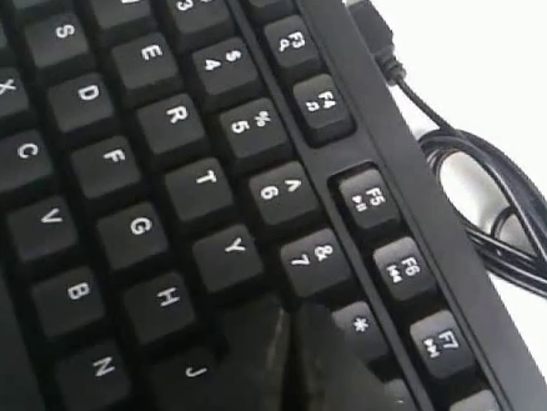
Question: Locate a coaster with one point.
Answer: not in frame

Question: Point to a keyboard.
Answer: (110, 160)

